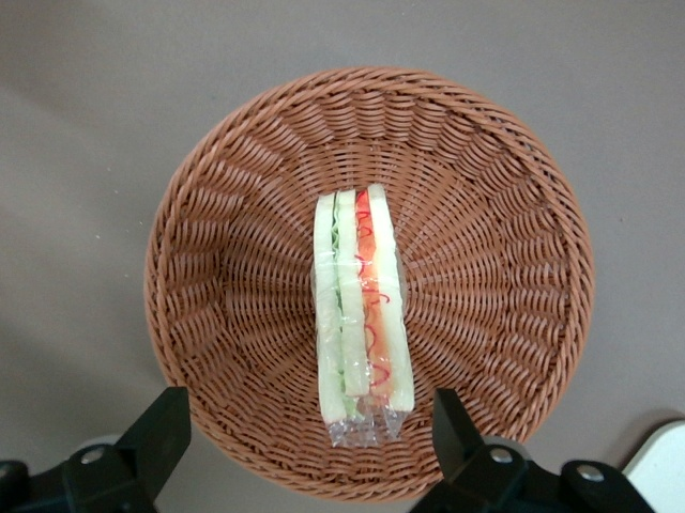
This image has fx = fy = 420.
Relative to the jaws and in their own frame, the basket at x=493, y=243 is 12.2 cm to the right, 4.2 cm up and 15.0 cm forward.
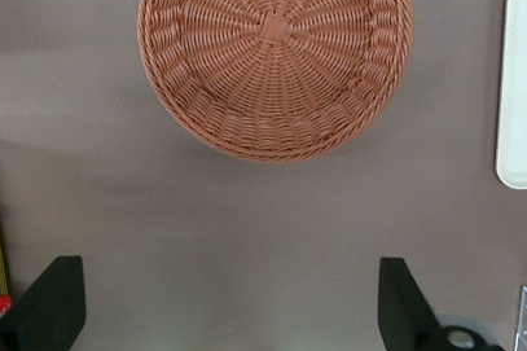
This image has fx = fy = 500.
Relative to the jaws and in their own frame, the basket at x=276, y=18 is 1.9 cm to the right, 8.0 cm up and 43.1 cm forward.
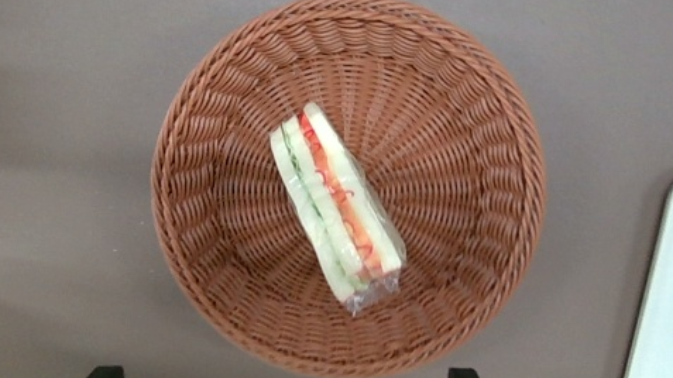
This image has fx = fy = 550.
Relative to the jaws and in their own frame, the basket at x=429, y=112 is 9.1 cm to the right, 7.6 cm up and 28.5 cm forward.
